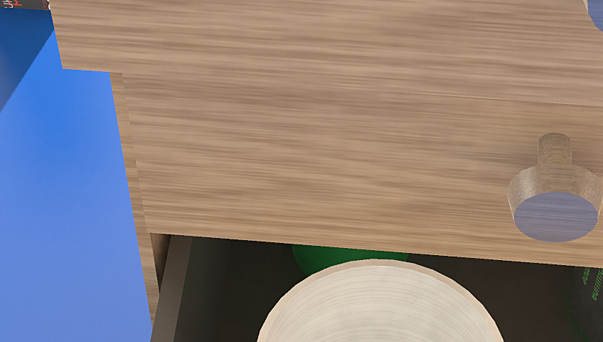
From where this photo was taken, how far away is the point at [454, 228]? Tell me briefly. Close to 455mm.
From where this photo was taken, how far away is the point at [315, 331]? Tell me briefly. Close to 551mm.
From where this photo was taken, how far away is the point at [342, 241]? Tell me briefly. Close to 467mm.
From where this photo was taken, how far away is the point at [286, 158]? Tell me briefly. Close to 436mm.
